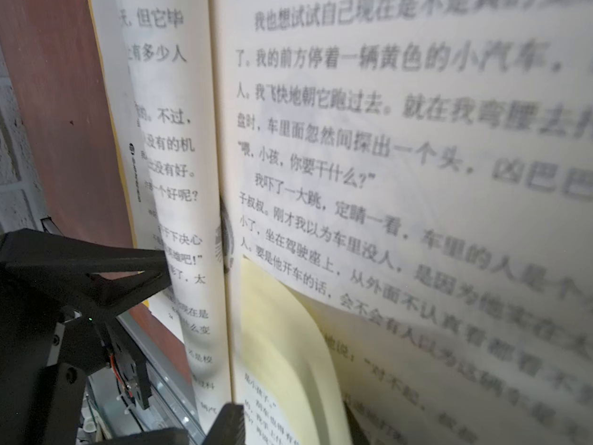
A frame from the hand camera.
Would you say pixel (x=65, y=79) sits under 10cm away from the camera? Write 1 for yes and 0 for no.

0

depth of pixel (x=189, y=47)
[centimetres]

It's roughly 9.2cm from the lens.

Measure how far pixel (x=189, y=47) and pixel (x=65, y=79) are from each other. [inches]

It comes to 8.5in.

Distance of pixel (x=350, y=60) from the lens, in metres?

Roughly 0.069m from the viewpoint.

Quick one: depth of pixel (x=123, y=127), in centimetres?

About 17.8cm.

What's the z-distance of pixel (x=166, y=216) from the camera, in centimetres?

11.5cm or so.

